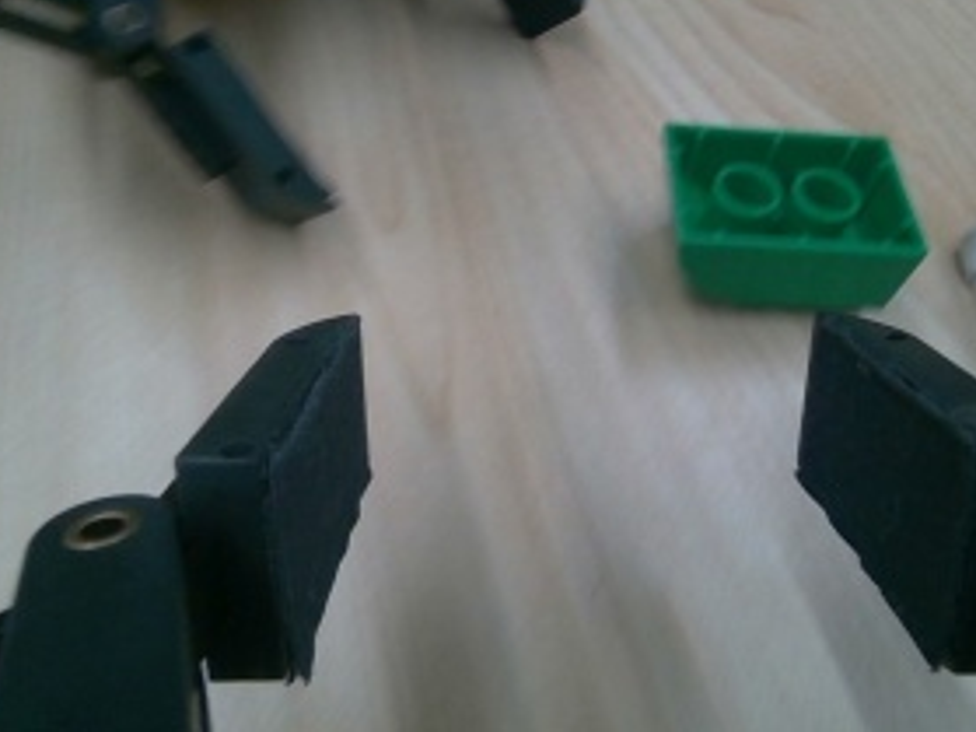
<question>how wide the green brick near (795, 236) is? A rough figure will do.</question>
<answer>0.05 metres</answer>
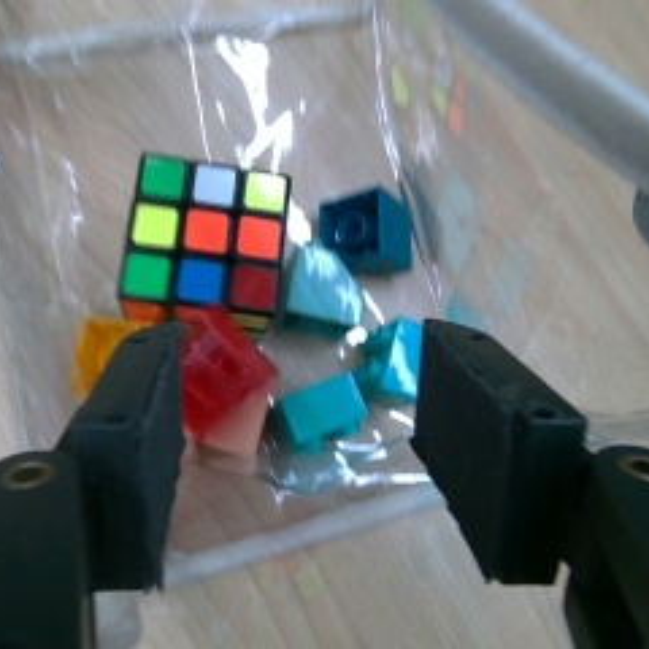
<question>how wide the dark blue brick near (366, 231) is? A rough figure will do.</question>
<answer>0.04 metres</answer>
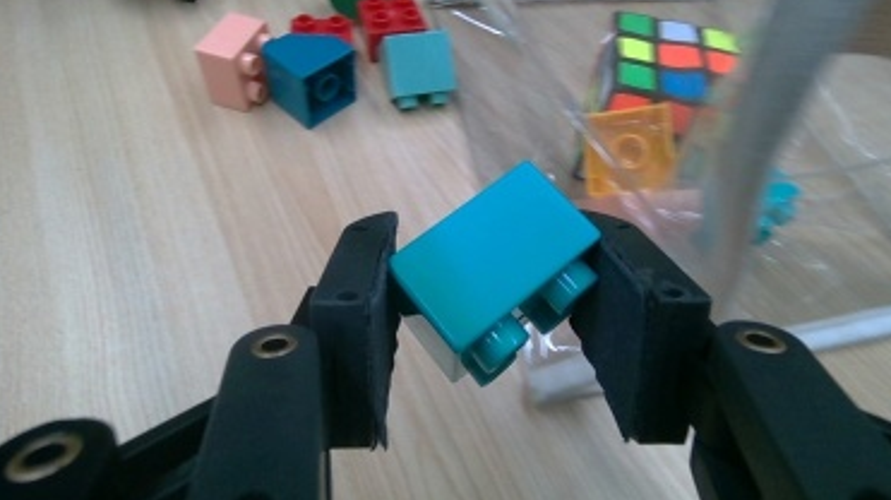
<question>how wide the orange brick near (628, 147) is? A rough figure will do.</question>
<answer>0.03 metres</answer>
